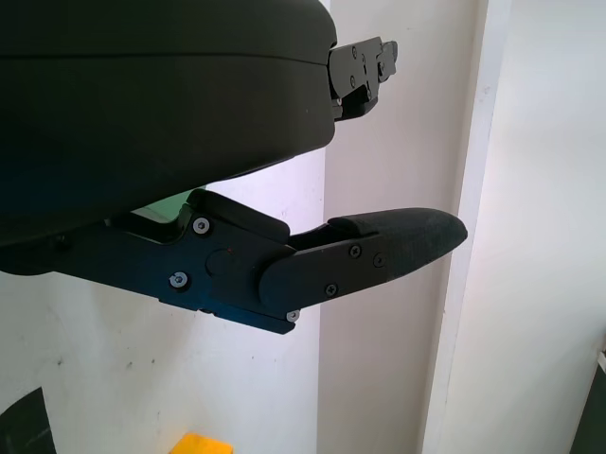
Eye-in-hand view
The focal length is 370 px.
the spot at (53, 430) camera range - 18.3 centimeters
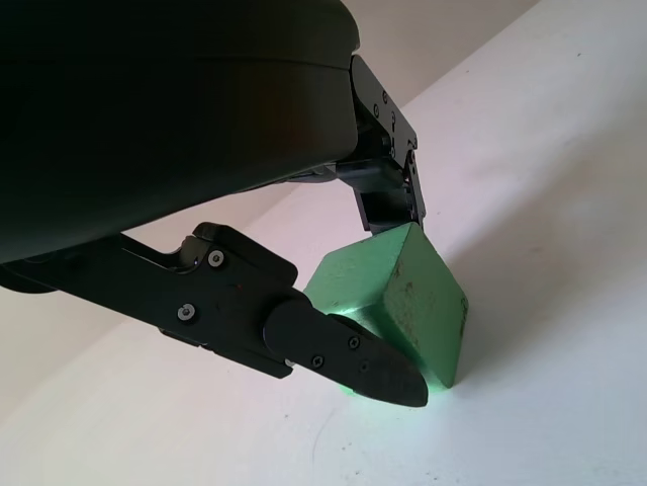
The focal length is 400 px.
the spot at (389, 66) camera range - 47.0 centimeters
